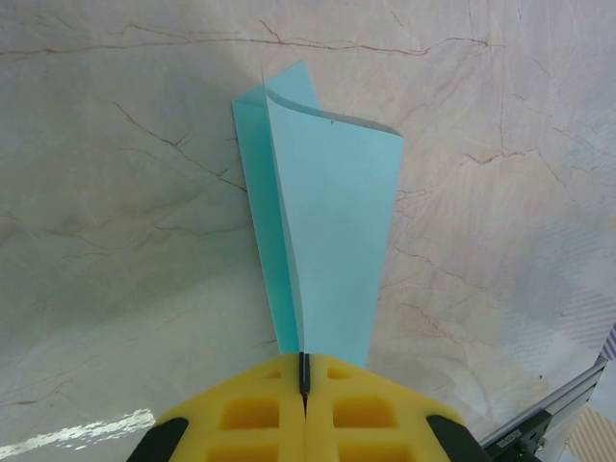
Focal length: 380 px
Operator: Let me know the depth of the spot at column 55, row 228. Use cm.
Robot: 8.6 centimetres.
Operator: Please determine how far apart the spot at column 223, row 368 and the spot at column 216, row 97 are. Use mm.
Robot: 88 millimetres.
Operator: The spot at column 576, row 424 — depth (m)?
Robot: 0.587 metres.
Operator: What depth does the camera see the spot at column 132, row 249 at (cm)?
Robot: 9.8 centimetres.
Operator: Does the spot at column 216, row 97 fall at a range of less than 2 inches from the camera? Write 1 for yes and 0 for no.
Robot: 0
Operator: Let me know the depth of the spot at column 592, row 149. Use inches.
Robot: 9.9 inches.
